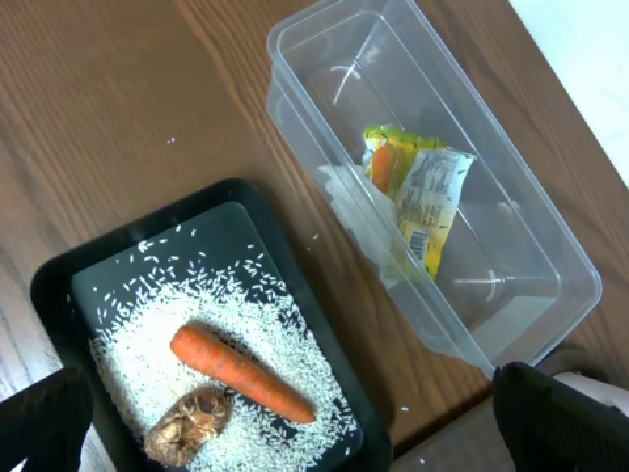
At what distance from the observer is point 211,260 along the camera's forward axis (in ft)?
1.205

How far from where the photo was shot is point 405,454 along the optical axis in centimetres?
38.6

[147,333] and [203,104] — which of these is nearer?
[147,333]

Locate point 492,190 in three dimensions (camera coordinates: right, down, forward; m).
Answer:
(0.160, -0.041, 0.391)

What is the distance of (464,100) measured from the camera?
1.204 ft

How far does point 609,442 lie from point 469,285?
0.384 meters

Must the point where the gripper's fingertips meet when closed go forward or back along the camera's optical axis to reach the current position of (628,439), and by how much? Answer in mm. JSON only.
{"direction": "back", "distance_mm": 32}

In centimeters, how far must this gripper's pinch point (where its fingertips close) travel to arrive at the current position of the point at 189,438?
27.8

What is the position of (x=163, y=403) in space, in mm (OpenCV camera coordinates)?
(-123, 136, 338)

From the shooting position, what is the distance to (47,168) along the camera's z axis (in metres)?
0.347

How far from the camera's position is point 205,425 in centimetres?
32.8

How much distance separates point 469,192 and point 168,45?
12.47 inches

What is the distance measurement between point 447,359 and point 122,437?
295 mm

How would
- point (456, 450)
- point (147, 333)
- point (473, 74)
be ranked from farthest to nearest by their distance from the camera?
point (473, 74) > point (456, 450) > point (147, 333)

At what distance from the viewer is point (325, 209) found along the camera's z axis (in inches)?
16.02

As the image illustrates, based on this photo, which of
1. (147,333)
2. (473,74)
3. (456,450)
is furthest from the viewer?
(473,74)

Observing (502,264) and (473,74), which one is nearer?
(502,264)

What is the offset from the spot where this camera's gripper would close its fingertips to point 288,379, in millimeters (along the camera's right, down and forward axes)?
(-17, 91, 273)

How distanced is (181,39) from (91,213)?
18.4cm

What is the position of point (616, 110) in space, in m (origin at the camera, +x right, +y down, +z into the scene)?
(0.329, -0.137, 0.477)

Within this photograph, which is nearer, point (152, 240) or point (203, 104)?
point (152, 240)

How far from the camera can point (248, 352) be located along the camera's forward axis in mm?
363

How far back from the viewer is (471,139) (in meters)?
0.380

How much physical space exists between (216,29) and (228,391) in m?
0.336

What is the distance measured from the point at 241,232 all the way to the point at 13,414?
0.312 metres

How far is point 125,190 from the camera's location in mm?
361

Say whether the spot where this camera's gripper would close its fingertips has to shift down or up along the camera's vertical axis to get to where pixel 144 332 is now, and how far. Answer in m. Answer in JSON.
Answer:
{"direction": "down", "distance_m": 0.045}
